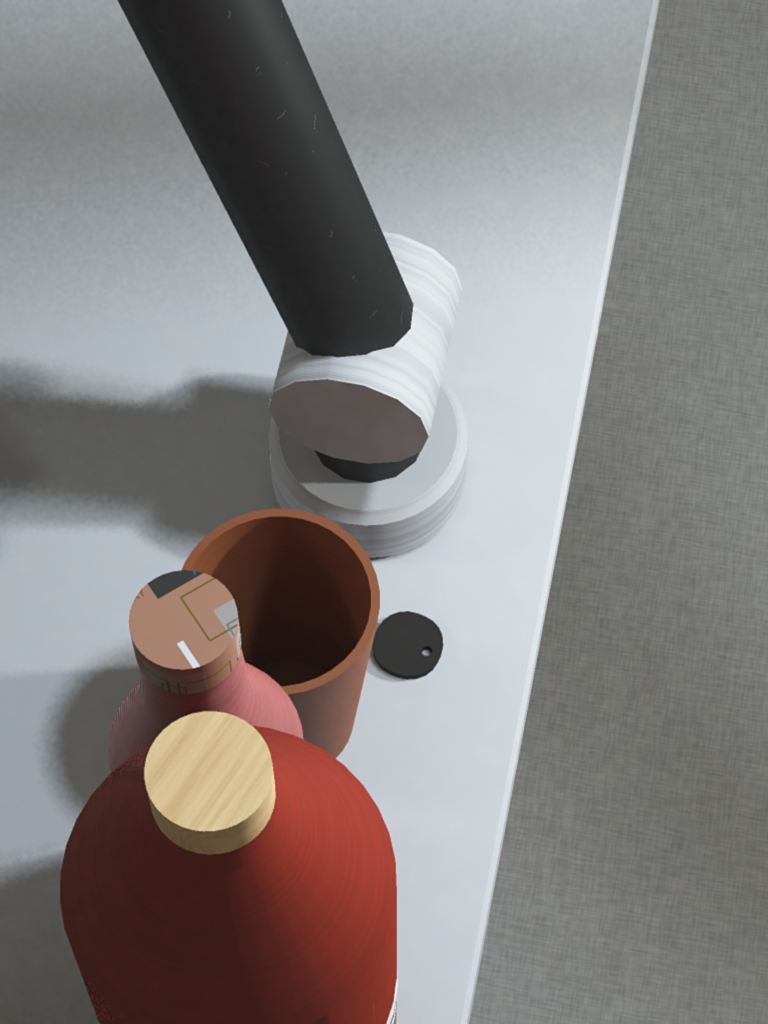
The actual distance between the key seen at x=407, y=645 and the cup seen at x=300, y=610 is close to 5 centimetres.
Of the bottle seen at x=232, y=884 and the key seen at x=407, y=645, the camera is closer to the bottle.
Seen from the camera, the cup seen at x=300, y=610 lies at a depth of 92 centimetres.
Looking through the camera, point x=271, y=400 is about 89 centimetres away.
